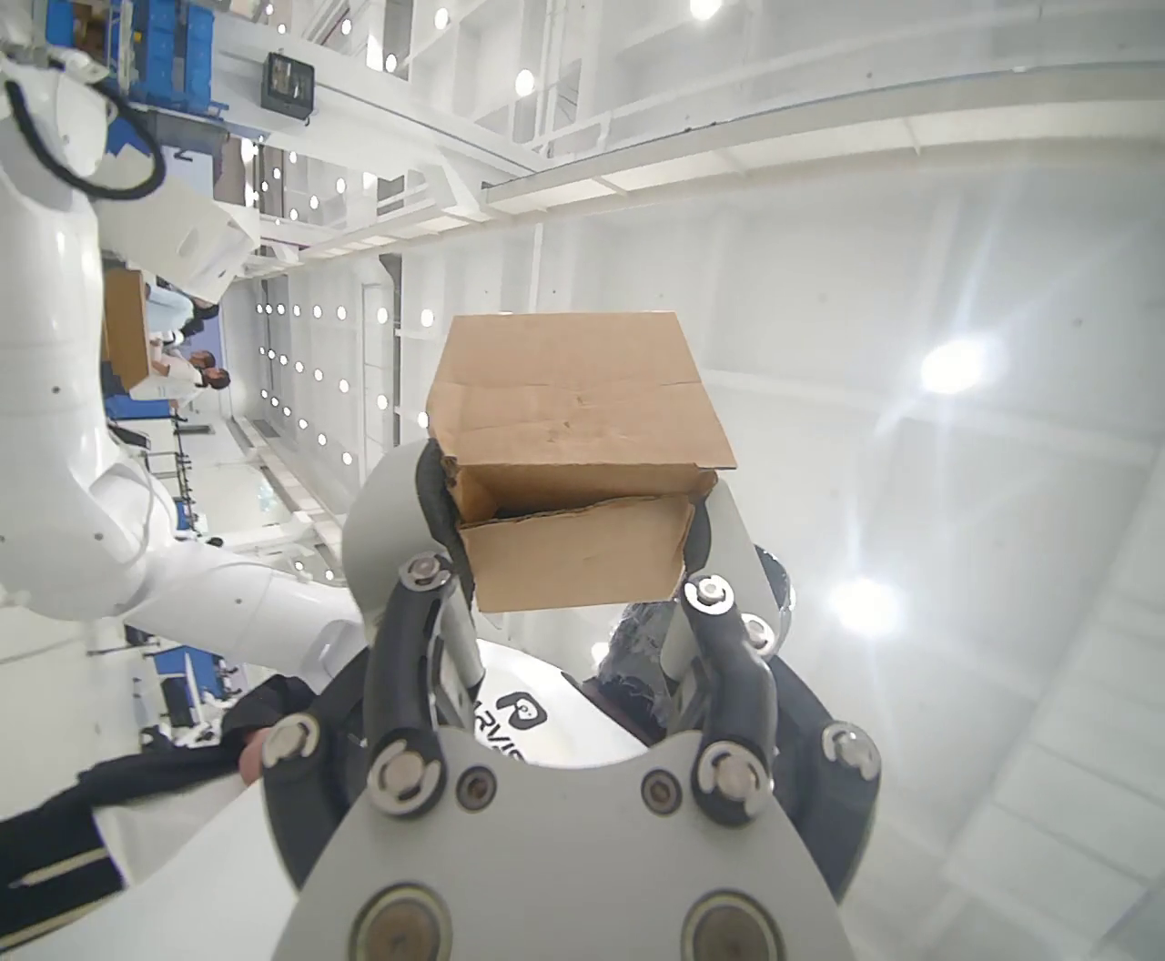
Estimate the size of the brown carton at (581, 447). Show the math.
Actual size: about 9.8 cm
Endpoints: (571, 314), (593, 603)
Size in pixels = sqrt((593 - 571)^2 + (603 - 314)^2) = 290 px
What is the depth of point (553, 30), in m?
5.63
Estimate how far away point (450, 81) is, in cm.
641.1
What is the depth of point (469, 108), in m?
6.59
